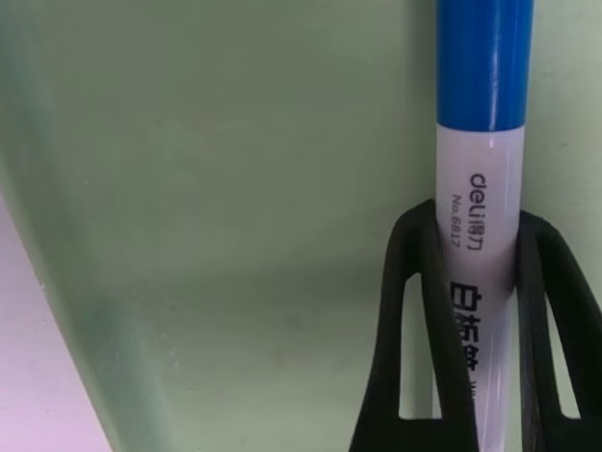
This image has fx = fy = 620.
The spot at (244, 161) is how far from the camera (centimeters)? Just the number. 12.2
is the camera less than 9.2 cm away from the marker at (482, 93)
Return a boolean. False
is the spot at (430, 93) further away than 21 cm from cam
Return a boolean. False
Estimate depth: the spot at (252, 306). (in centimeters) Just the number. 13.4
Guess how far the spot at (592, 247) is from the lens. (in centimeters) Just the number. 11.4
From where this photo was taken, how far away is the spot at (49, 7) (centimeters)? Just the number. 11.8
